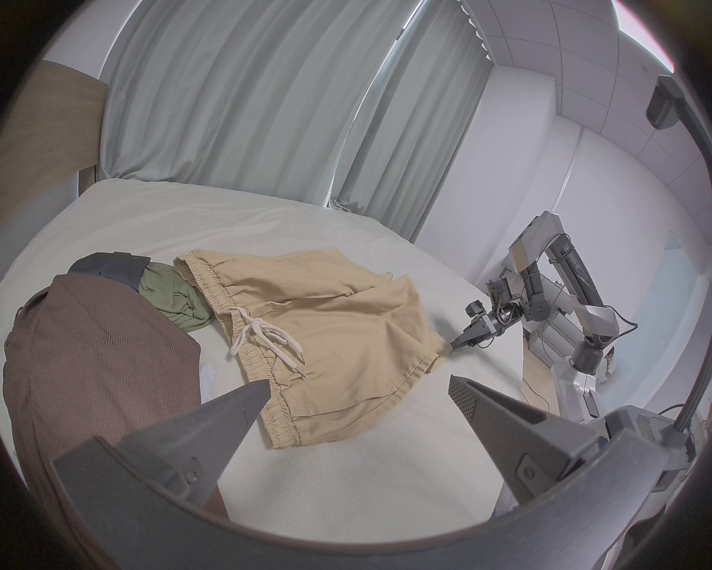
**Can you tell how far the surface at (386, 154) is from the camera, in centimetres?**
134.3 cm.

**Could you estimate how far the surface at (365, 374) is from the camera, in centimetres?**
26.6 cm.

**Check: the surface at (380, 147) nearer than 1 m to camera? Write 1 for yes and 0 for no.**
0

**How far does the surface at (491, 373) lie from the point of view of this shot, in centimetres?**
39.2 cm.

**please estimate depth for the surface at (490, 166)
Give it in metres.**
1.662 m.

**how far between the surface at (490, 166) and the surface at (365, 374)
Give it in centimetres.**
251.3 cm.

